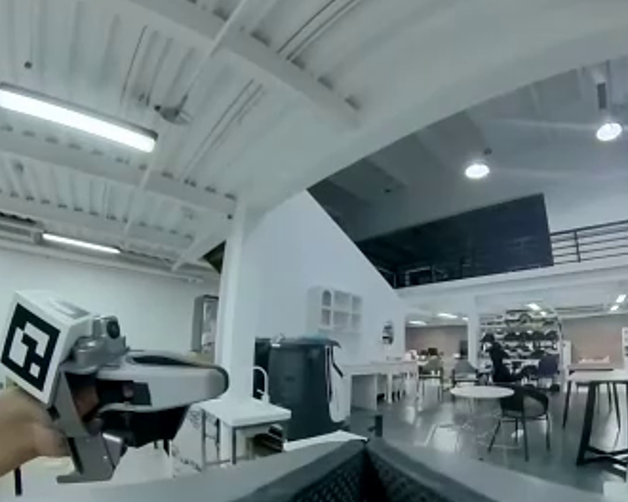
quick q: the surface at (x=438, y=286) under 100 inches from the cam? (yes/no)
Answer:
no
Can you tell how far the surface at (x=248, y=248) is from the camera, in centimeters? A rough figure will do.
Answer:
approximately 297 centimeters
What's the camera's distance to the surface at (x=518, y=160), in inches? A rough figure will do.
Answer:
approximately 248 inches
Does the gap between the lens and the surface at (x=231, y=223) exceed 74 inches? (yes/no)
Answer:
yes
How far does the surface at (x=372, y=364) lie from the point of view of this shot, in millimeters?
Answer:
approximately 4402 millimeters
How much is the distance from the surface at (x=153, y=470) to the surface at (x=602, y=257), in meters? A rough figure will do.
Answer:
approximately 8.50 meters
